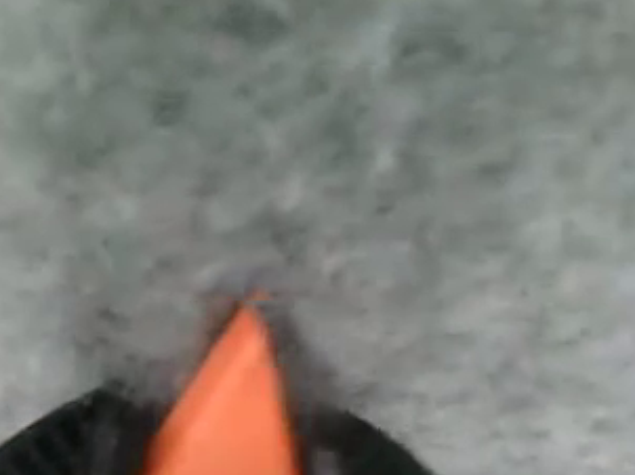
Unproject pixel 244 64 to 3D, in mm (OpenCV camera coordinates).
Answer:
(-7, -16, 88)

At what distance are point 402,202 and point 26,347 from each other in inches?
1.82

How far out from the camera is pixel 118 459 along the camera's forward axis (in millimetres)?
106

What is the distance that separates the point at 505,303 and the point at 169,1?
1.90 inches

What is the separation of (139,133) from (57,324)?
27 mm

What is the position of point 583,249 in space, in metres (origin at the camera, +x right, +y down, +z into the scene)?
(0.027, 0.001, 0.101)

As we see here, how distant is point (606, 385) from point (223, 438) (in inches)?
1.71

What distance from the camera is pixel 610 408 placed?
11.4 cm

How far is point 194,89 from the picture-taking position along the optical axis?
0.292 ft

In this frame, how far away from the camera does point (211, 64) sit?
88mm

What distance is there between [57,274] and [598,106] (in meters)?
0.057

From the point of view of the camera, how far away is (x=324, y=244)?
10.0 centimetres

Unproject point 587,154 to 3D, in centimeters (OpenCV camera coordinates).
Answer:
(2.5, -0.8, 9.5)

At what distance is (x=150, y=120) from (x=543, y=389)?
0.055 metres

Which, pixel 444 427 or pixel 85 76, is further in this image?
pixel 444 427

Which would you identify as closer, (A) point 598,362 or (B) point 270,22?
(B) point 270,22

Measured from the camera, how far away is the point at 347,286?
0.103 metres

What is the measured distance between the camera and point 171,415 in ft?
0.363

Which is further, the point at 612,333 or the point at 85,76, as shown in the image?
the point at 612,333

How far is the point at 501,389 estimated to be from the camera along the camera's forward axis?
0.112 m

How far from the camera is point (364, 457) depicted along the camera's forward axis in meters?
0.108
